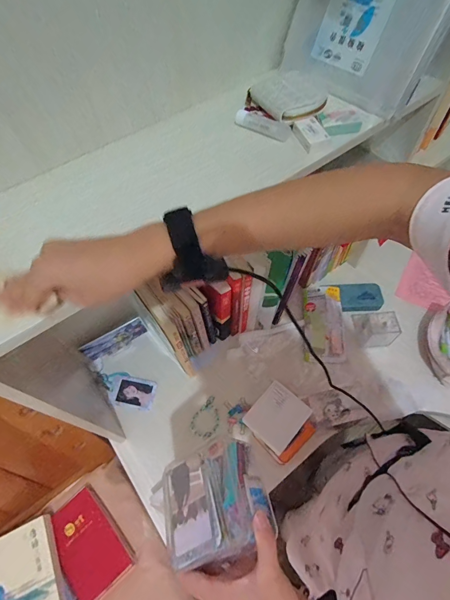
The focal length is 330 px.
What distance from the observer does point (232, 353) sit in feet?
2.595

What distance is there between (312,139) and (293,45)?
0.197 metres

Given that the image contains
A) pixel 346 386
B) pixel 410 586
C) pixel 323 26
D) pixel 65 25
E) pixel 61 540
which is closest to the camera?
pixel 410 586

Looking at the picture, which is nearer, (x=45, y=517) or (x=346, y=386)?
(x=346, y=386)

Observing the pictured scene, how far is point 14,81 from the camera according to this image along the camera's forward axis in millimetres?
373

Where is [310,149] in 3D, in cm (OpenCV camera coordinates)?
(11.3, -19.8, 43.1)

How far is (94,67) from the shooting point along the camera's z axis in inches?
16.47

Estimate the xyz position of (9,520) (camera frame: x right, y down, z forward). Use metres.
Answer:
(-0.555, 0.569, 0.841)

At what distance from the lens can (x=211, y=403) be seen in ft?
2.469

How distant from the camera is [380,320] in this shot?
745 millimetres

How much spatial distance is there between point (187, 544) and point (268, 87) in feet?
1.917

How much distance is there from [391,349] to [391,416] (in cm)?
16.4

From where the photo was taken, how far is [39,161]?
0.409 m

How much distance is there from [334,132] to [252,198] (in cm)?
23.8

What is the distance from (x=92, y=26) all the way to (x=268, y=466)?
773mm

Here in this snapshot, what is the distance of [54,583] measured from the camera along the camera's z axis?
30.15 inches

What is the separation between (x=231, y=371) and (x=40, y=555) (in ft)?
2.103

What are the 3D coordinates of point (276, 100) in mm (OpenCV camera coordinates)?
(72, -280, 458)

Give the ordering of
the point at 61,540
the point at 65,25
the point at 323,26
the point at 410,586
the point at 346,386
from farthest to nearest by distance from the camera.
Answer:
the point at 61,540
the point at 346,386
the point at 323,26
the point at 65,25
the point at 410,586

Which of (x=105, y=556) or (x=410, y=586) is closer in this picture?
(x=410, y=586)

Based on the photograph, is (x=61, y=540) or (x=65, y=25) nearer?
(x=65, y=25)

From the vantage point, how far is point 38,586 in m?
0.757

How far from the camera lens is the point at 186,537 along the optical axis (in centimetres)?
34.1
